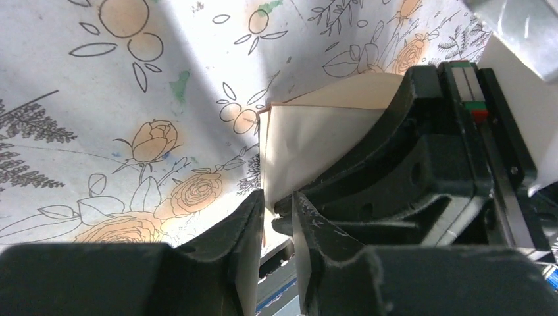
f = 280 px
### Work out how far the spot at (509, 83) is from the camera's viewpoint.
93 millimetres.

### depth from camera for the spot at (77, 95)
81 millimetres.

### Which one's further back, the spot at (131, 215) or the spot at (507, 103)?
The spot at (131, 215).

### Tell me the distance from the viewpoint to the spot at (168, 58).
90 millimetres.

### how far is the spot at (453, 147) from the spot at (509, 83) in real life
32 millimetres.

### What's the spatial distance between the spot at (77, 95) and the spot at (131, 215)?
59 millimetres.

